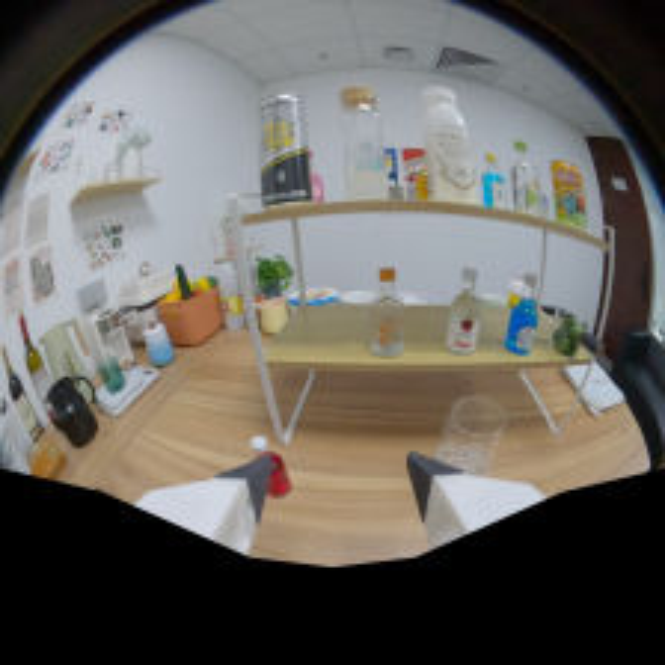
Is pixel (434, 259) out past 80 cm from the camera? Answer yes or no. Yes.
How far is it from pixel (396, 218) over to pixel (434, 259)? 44.7 cm.
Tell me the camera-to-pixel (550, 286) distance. 173.5 cm.
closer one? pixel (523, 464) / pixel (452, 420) Pixel (452, 420).
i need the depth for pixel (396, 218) 180.6 cm.
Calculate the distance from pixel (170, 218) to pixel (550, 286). 290.7 cm.
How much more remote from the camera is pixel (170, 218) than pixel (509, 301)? 30.0 cm.
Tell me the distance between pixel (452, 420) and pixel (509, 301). 62.3 cm.
